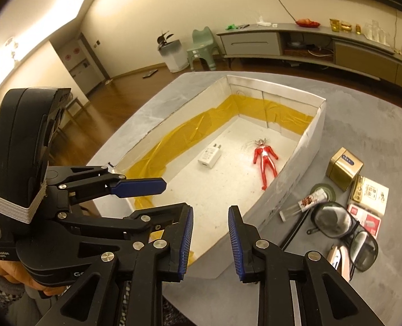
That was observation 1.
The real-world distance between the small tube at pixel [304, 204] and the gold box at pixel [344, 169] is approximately 8.8 centimeters.
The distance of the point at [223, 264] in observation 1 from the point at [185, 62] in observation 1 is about 258.8 centimeters.
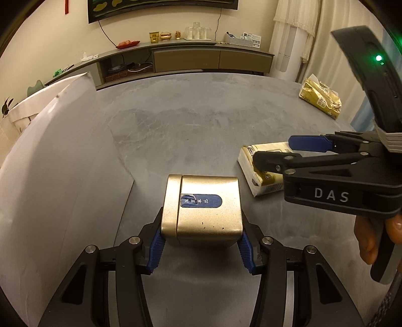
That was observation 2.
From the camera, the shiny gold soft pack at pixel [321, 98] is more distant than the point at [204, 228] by 20.7 centimeters.
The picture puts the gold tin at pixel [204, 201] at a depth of 9.1 centimeters.
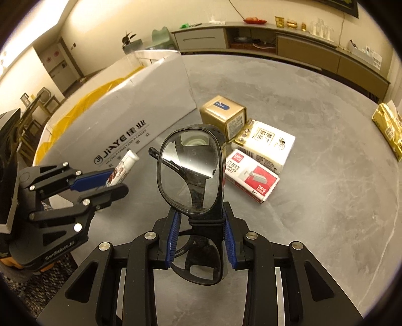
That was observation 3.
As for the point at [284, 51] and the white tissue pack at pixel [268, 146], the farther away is the point at [284, 51].
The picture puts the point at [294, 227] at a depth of 14.4 centimeters.
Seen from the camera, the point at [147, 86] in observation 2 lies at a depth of 30.6 centimeters.
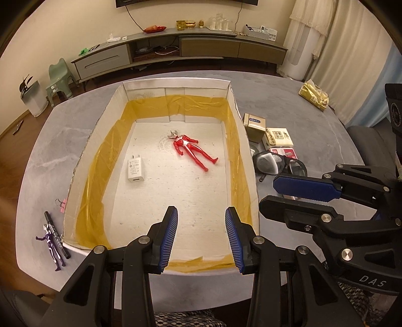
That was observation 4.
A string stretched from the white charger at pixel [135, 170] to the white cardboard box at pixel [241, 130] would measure 19.8 centimeters.
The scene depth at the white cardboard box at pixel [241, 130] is 21.6 centimeters.
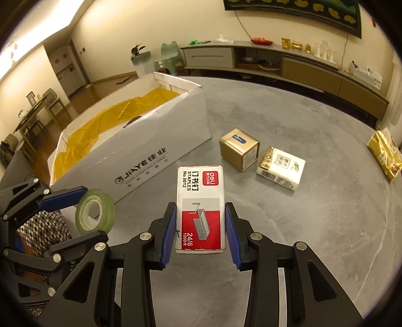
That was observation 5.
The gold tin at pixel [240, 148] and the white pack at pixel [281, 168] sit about 7.5 centimeters from each other.
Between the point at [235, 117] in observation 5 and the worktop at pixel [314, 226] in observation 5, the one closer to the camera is the worktop at pixel [314, 226] in observation 5.
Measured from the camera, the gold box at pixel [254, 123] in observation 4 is 31.0 centimeters away.
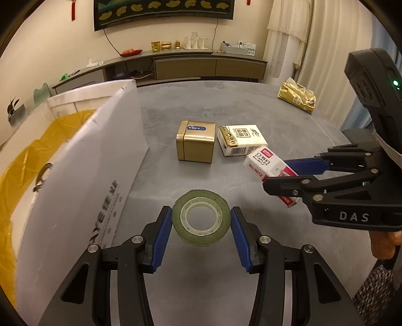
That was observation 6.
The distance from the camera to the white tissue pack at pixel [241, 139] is 23.6 centimeters.
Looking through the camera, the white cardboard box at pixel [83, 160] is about 9.5 centimeters away.
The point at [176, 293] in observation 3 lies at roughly 13.2 centimeters from the camera.
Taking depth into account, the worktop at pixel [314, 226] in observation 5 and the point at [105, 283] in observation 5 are 25.9 centimeters apart.
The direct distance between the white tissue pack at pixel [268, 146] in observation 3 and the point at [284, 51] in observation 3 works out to 136.3 centimeters.
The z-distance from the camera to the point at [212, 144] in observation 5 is 31.6 centimeters.
